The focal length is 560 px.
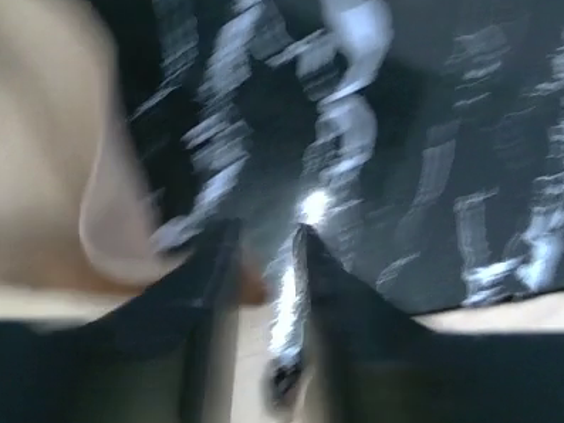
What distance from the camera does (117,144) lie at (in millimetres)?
182

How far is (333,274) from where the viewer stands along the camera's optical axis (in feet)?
0.344

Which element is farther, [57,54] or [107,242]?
[107,242]

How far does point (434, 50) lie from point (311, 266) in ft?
0.473

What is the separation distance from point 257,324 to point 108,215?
0.258 ft

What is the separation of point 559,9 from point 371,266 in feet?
0.462

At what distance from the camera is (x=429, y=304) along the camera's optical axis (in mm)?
264

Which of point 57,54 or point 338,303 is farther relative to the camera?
point 57,54

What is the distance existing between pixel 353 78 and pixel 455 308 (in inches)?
5.06

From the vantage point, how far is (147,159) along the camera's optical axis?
188 mm

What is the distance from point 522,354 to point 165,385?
0.108 ft

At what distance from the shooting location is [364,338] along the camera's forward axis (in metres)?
0.075

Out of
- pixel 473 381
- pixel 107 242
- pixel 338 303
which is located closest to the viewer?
pixel 473 381

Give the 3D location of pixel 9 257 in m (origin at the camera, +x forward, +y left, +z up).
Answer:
(0.179, 0.088, -0.015)

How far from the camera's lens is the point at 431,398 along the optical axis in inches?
1.44

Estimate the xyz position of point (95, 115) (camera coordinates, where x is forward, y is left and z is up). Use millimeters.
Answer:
(176, 60, 31)

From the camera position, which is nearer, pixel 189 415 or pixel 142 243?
pixel 189 415

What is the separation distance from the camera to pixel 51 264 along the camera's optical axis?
0.610ft

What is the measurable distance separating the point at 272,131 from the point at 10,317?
10.9 cm

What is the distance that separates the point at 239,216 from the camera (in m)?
0.210

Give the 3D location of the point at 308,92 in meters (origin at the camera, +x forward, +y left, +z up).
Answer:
(0.204, -0.010, 0.044)

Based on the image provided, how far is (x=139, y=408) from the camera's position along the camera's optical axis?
5.3 centimetres

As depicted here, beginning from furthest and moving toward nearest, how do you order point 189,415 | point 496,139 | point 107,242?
point 496,139, point 107,242, point 189,415
